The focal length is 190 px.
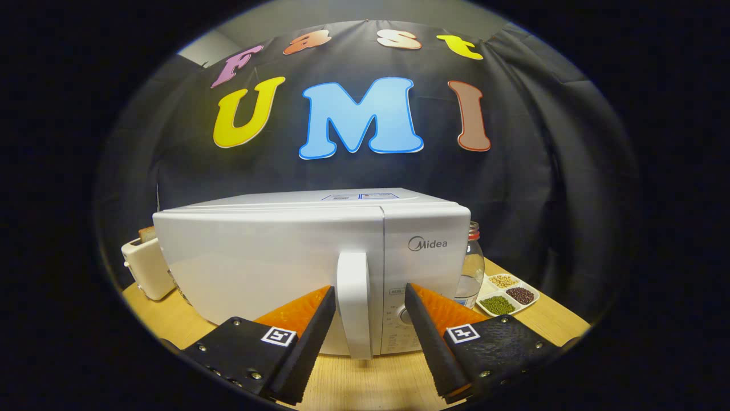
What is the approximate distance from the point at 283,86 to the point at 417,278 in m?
0.720

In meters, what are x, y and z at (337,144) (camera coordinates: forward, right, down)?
(0.468, -0.088, -0.212)

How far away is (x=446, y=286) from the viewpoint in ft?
0.461

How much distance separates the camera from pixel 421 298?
113 millimetres

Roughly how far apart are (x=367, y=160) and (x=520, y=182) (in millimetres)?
535

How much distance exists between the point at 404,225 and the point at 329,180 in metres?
0.399

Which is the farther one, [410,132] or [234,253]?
[410,132]

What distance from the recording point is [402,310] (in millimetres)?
143

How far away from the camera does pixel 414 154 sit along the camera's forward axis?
1.543 feet

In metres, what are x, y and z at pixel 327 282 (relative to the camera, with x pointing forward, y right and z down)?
(0.136, -0.033, 0.063)

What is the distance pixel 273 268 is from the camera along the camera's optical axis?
134mm

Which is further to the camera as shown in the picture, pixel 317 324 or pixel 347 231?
pixel 347 231

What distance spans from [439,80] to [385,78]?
18.3 centimetres

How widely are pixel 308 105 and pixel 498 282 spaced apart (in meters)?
0.737

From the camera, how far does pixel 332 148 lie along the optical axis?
0.469 meters

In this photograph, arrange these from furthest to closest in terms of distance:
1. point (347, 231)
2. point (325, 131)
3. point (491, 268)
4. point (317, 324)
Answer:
1. point (325, 131)
2. point (491, 268)
3. point (347, 231)
4. point (317, 324)

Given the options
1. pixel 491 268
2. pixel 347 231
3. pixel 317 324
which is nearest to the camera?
pixel 317 324

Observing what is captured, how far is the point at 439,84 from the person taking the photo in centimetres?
43.2

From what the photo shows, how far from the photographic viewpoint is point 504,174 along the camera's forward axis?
1.644 feet

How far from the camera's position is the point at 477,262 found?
0.181 meters

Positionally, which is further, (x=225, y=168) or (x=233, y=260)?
(x=225, y=168)

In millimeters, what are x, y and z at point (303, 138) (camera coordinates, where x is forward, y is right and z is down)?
(470, -188, -241)

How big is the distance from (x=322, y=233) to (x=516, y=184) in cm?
66.6
